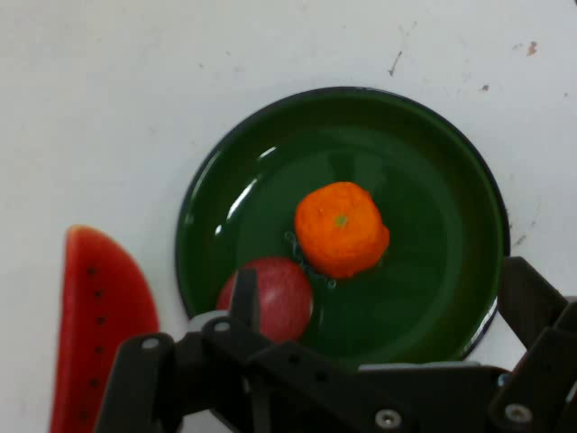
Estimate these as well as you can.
> Do you know how wide the orange at x=341, y=230 is? No need to be exact.
Maybe 55 millimetres.
> Please tell me the depth of the green plate at x=421, y=307 as seen from the camera. No need to be exact.
Its depth is about 366 millimetres.
> What is the depth value of the orange at x=341, y=230? No need to be exact.
The camera is 343 millimetres from the orange at x=341, y=230.
